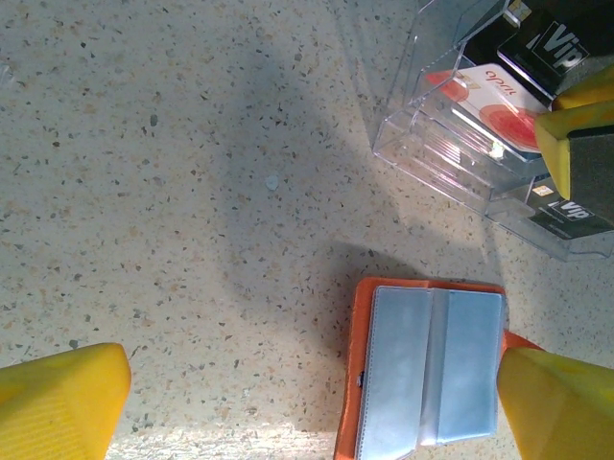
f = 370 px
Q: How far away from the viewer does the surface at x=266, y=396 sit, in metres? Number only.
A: 0.194
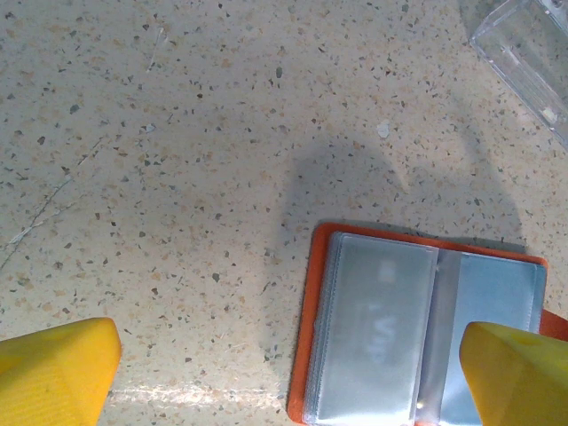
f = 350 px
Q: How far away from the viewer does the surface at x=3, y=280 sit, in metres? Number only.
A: 0.142
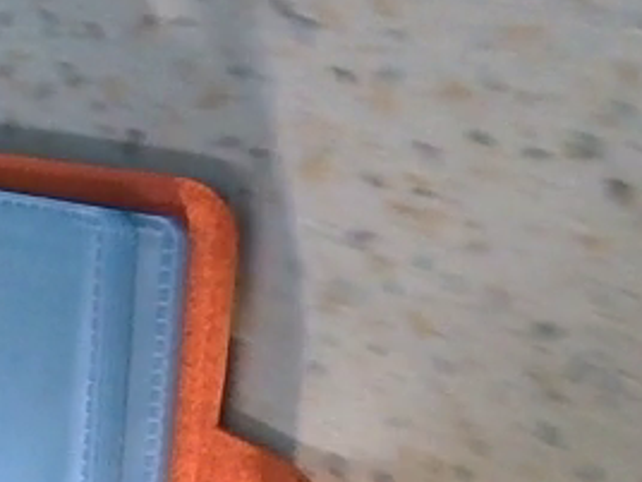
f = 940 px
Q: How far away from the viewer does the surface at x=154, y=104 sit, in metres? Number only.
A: 0.121
